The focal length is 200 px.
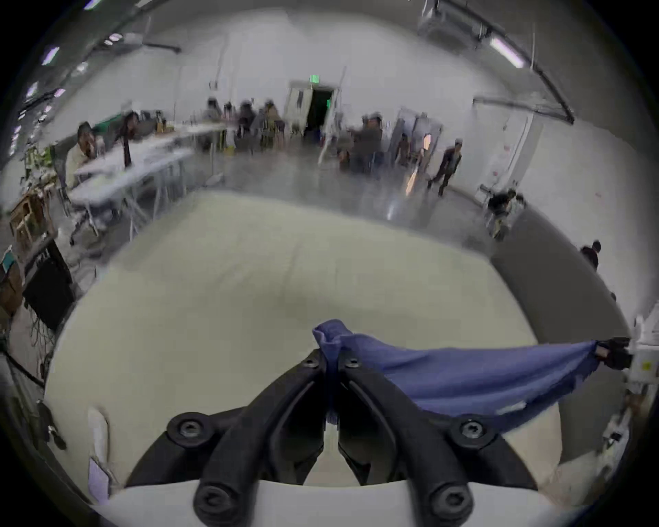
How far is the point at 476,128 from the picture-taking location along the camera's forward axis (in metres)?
4.455

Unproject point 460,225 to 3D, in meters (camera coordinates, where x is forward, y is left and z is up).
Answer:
(3.329, -2.638, 0.770)

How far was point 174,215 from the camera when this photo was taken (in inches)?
27.36

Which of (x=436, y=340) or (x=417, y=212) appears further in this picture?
(x=417, y=212)

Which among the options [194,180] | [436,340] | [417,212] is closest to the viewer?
[436,340]

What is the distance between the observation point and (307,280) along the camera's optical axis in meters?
0.596

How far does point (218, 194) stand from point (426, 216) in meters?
3.118

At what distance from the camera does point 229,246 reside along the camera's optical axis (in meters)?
0.629

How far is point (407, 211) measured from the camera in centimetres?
293.0

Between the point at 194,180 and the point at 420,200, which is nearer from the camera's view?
the point at 194,180

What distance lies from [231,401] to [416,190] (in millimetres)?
5097

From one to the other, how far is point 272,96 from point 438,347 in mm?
7095

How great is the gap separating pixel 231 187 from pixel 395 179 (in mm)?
3940

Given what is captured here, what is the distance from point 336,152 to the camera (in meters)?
3.669

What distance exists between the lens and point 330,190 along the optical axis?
8.886ft

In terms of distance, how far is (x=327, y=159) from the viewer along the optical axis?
380.0 centimetres

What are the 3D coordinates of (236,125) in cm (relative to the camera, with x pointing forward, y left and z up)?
(302.7, 188.2, 280.9)

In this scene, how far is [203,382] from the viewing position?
305 mm

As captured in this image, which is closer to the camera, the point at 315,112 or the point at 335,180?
the point at 335,180

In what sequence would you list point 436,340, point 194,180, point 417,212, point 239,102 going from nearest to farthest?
point 436,340
point 194,180
point 417,212
point 239,102

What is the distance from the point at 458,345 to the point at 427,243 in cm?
63.2

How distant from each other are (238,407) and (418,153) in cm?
739.1

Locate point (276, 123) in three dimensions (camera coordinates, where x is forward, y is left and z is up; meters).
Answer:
(3.639, 1.228, 3.254)
